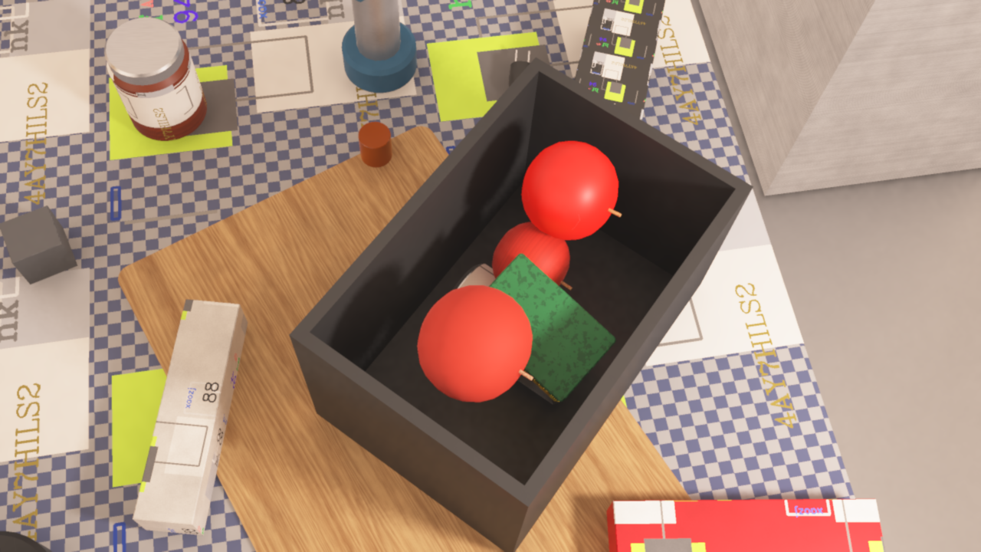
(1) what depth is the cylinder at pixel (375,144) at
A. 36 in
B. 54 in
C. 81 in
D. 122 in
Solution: A
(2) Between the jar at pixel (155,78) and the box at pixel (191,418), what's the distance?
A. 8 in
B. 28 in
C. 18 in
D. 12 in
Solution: D
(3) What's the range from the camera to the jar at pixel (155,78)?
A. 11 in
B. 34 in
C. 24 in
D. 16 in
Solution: B
